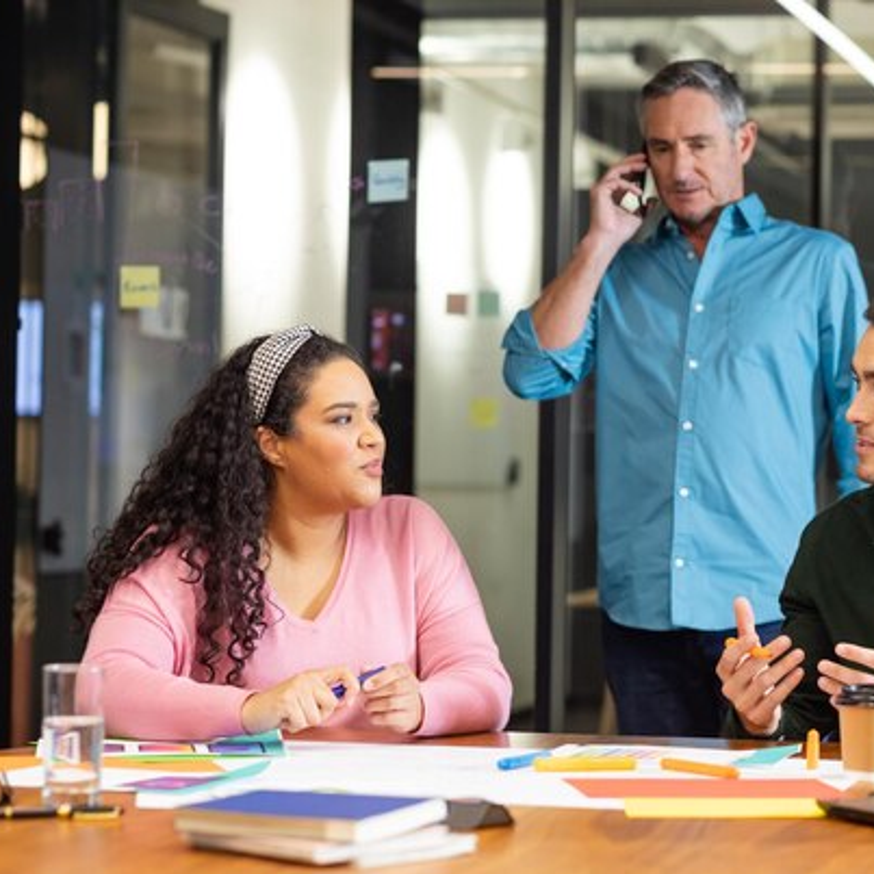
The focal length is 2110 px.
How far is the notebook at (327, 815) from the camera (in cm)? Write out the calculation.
Opposite edges: (181, 808), (440, 822)
True span across the view ≈ 24.7 cm
Span in pixels = √((440 − 181)² + (822 − 808)²) = 259 px
Depth = focal length × true span / span in pixels = 2110 × 24.7 / 259 = 201.2 cm
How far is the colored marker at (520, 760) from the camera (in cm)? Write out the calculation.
Opposite edges: (496, 763), (550, 754)
True span across the view ≈ 6.8 cm
Span in pixels = √((550 − 496)² + (763 − 754)²) = 55 px
Depth = focal length × true span / span in pixels = 2110 × 6.8 / 55 = 260.9 cm
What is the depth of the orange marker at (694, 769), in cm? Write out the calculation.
Opposite edges: (660, 762), (739, 774)
True span across the view ≈ 9.7 cm
Span in pixels = √((739 − 660)² + (774 − 762)²) = 80 px
Depth = focal length × true span / span in pixels = 2110 × 9.7 / 80 = 255.8 cm
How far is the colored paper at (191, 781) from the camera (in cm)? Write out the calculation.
Opposite edges: (132, 789), (268, 767)
True span across the view ≈ 16.1 cm
Span in pixels = √((268 − 132)² + (789 − 767)²) = 138 px
Depth = focal length × true span / span in pixels = 2110 × 16.1 / 138 = 246.2 cm
